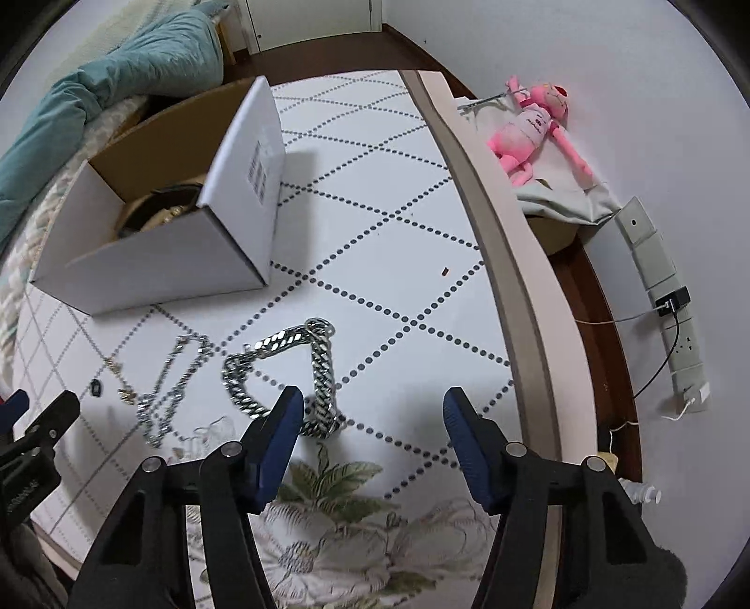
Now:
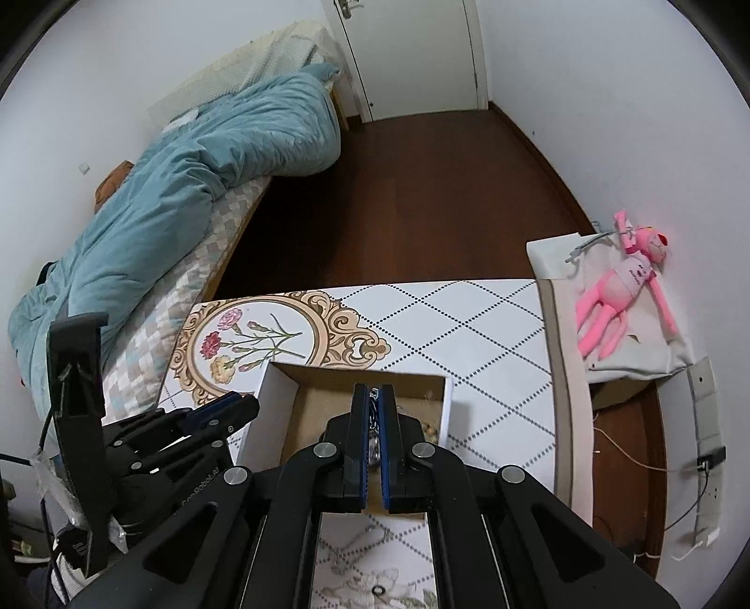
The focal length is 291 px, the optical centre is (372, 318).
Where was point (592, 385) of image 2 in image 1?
hidden
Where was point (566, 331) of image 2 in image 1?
[440, 100]
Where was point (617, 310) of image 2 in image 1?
[519, 160]
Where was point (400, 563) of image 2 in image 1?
[229, 407]
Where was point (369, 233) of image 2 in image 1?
hidden
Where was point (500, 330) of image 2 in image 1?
[352, 97]
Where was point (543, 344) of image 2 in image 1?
[408, 102]
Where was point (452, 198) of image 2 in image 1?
hidden
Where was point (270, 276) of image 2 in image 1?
hidden
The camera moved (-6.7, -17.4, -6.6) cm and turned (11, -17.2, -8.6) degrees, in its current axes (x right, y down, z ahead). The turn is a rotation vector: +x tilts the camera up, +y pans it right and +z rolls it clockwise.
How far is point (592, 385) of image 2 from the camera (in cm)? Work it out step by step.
In image 1: hidden, so can't triangulate
Estimated depth ≈ 45.3 cm
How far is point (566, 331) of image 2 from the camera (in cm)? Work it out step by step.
In image 1: (440, 100)
Lens distortion: too large to triangulate
Estimated depth ≈ 29.2 cm
